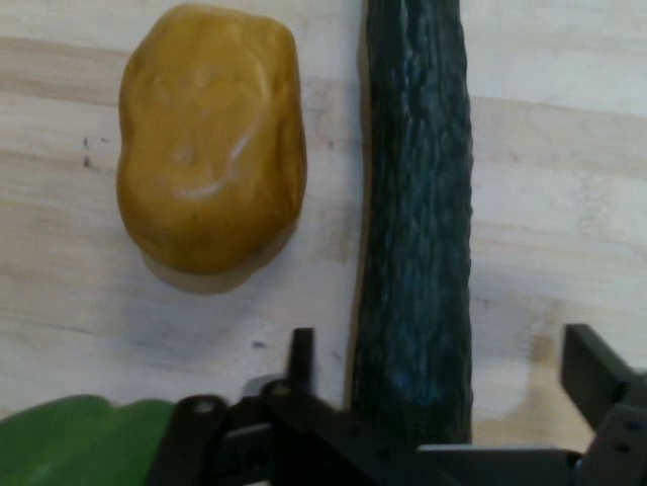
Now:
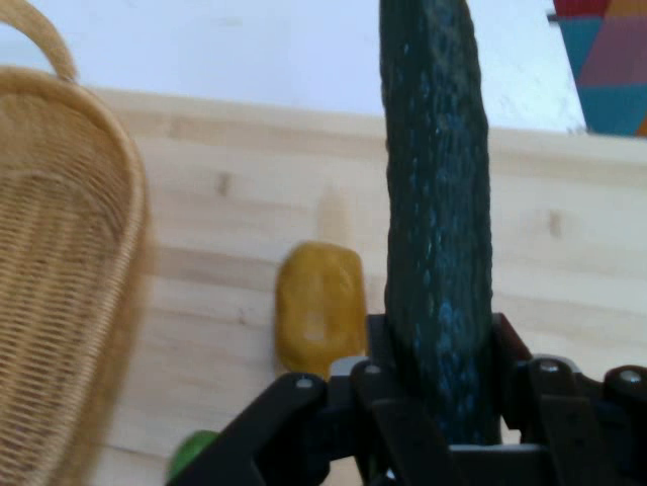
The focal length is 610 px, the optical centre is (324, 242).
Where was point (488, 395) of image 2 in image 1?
moved
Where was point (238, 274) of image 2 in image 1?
[82, 79]
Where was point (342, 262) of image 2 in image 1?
[251, 43]
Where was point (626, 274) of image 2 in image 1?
out of view
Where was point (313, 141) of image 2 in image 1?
out of view
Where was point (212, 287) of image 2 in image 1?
[38, 101]
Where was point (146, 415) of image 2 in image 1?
out of view
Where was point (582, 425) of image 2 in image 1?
on the gripper
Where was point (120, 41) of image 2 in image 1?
out of view
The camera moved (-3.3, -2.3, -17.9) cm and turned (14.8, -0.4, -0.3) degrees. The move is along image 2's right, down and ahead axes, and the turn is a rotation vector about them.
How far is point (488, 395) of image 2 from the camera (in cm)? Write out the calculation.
Same point in image 1: it moved, so can't triangulate
Depth by eye ≈ 15.0 cm
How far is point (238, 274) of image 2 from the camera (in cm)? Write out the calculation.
Same point in image 1: (82, 79)
Lens distortion: small
Corrected for the turn = (82, 79) rotated by (-14.8, 0.4, 0.3) degrees = (95, 239)
Disparity in x = 95 - 238 = -143 px
Pixels from centre = 95 - 324 = -229 px
Depth = (focal length * move right - pixels from centre * move ahead) / disparity = (610 * (-3.3) - (-229) * (-17.9)) / (-143) = (-2013 - 4099.1) / (-143) = -6112.1 / (-143) = 42.7 cm
